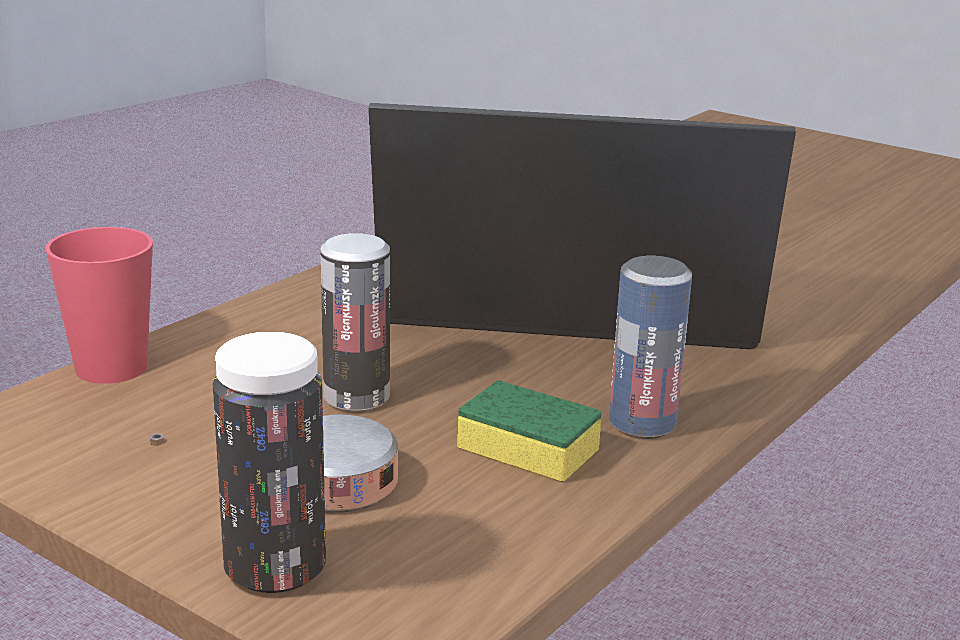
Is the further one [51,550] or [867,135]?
[867,135]

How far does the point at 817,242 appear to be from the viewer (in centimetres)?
141.2

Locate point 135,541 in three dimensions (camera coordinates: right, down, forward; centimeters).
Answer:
(-22.6, 14.5, 84.7)

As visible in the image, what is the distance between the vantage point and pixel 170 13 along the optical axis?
14.385ft

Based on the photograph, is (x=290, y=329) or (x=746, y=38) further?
(x=746, y=38)

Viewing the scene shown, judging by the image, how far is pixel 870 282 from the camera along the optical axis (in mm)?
1308

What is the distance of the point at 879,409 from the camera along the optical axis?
248.3 cm

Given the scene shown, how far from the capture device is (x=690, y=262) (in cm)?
110.2

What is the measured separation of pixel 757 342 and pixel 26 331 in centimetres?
195.3

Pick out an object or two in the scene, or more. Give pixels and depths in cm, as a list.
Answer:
- sponge [529,430]: 93.0 cm
- cup [104,299]: 101.4 cm

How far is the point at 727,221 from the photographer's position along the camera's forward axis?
3.525 feet

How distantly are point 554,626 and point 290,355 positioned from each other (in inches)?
9.52

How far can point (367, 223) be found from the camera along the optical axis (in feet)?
11.035

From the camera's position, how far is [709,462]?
0.964 metres

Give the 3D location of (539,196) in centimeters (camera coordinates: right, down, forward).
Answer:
(5.0, -10.3, 108.0)

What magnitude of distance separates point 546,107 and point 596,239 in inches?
114.44

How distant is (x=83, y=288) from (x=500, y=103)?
3.148 metres

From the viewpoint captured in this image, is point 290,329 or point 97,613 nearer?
point 290,329
